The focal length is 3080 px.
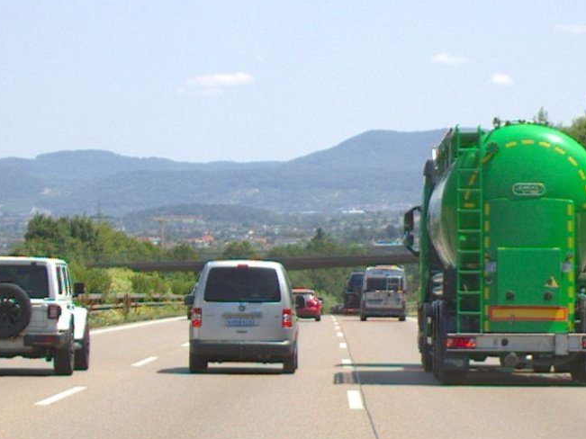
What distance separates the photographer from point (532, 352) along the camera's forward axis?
44643 mm

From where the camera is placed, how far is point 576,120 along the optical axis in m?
44.2

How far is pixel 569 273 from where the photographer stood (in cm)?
4350

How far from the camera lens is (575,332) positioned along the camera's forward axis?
43.4 metres

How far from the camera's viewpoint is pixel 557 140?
144ft
